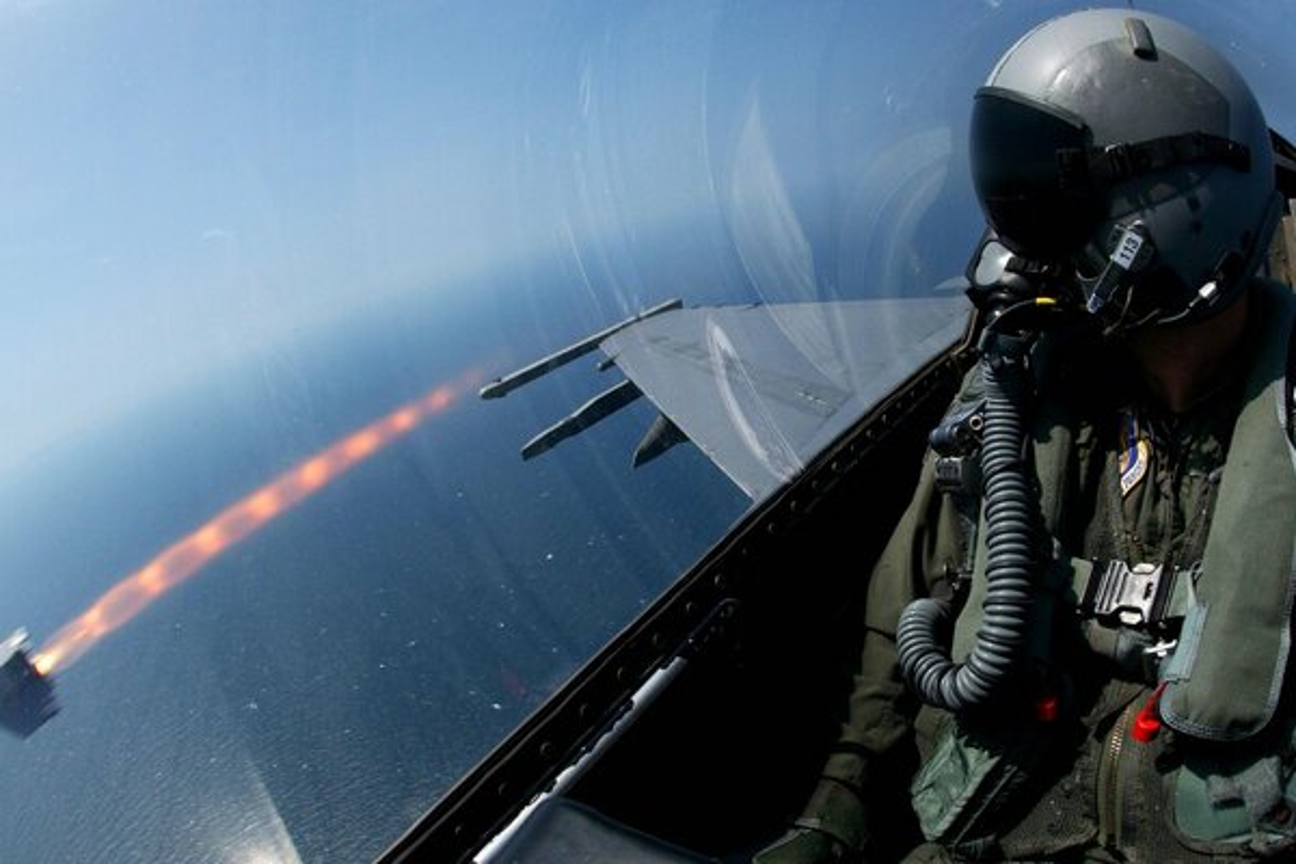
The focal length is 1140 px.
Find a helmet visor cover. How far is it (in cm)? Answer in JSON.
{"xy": [1031, 173], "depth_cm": 105.4}
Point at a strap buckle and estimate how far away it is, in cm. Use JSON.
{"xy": [1128, 595], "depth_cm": 109.8}
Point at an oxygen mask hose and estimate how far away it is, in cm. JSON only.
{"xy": [1001, 554], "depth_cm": 113.1}
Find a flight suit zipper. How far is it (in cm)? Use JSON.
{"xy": [1111, 780], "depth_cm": 107.5}
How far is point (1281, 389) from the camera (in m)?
1.030
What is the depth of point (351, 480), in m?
1.089
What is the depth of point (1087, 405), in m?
1.206
